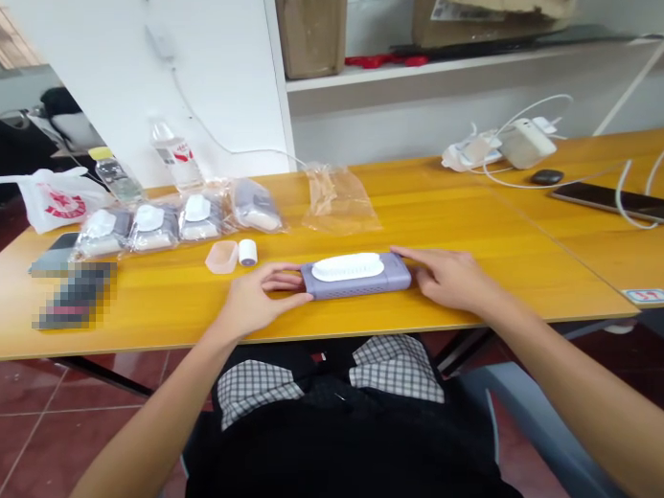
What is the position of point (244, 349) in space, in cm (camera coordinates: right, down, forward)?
(-15.5, 23.9, 51.1)

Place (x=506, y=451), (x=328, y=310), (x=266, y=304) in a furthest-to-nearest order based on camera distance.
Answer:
(x=506, y=451) → (x=328, y=310) → (x=266, y=304)

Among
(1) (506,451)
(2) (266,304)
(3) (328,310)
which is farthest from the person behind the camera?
(1) (506,451)

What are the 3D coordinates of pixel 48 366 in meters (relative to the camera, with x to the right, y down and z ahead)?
(-1.235, 0.674, 1.104)

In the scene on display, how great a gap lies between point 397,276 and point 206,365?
276 mm

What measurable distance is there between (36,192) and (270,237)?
1.764 ft

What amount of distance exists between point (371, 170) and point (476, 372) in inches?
23.36

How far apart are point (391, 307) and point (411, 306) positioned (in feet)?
0.083

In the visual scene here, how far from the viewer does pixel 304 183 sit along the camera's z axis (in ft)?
2.442

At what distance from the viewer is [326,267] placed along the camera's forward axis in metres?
0.407

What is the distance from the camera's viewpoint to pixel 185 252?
1.704 feet

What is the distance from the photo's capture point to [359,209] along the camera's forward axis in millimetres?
585

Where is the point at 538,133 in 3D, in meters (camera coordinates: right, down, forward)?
(0.394, -0.295, 0.706)

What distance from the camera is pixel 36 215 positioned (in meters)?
0.590

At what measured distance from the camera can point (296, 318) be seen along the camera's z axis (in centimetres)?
41.3

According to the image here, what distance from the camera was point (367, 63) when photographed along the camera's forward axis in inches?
27.64

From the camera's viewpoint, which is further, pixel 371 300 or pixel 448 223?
pixel 448 223

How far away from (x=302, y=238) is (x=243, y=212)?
119mm

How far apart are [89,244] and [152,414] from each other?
16.07 inches

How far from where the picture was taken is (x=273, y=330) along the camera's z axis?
40.3 centimetres

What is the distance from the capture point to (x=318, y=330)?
0.410 m

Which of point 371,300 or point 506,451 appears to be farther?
point 506,451
